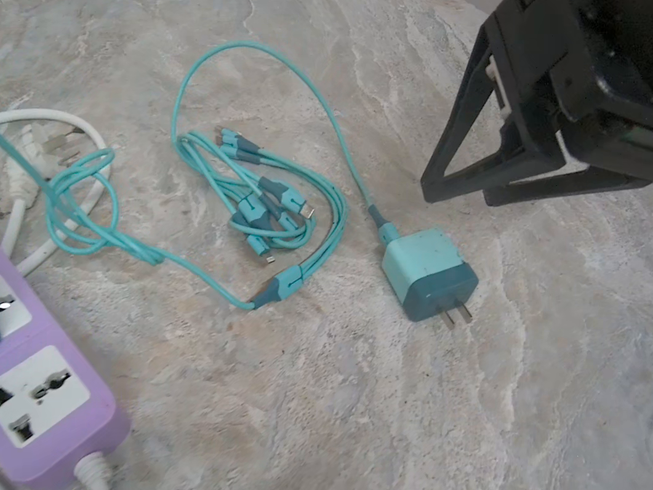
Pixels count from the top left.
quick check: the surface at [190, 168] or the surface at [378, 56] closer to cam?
the surface at [190, 168]
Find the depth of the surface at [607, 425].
8.9 inches
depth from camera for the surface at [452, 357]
9.6 inches
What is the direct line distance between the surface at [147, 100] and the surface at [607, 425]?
15.8 inches
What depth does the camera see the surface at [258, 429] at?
8.1 inches
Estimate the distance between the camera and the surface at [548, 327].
10.4 inches
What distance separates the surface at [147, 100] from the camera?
14.5 inches
